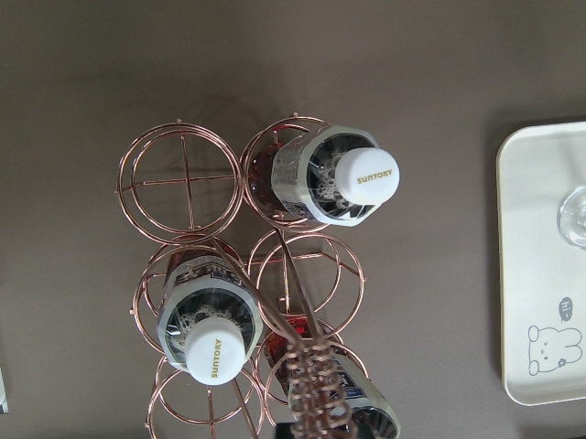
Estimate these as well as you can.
- Estimate depth: the spot at [325, 16].
- 412 millimeters
- Now find how far the spot at [223, 386] is from the spot at [112, 209].
- 220 millimeters
- How far is the spot at [236, 141] from where the picture was taken?
- 424 millimeters
- Estimate how far from the lens the spot at [494, 96] is.
- 433 millimeters
- Along the viewing direction, how far away is the spot at [223, 386]?
- 459 millimeters
- For the log: distance between the spot at [357, 232] and the spot at [494, 96]?
- 196 millimeters
- How far into the scene is the spot at [222, 136], counting from the camera?
- 422 millimeters
- How far is the spot at [112, 209] from me, looking through this camera?
- 425 millimeters
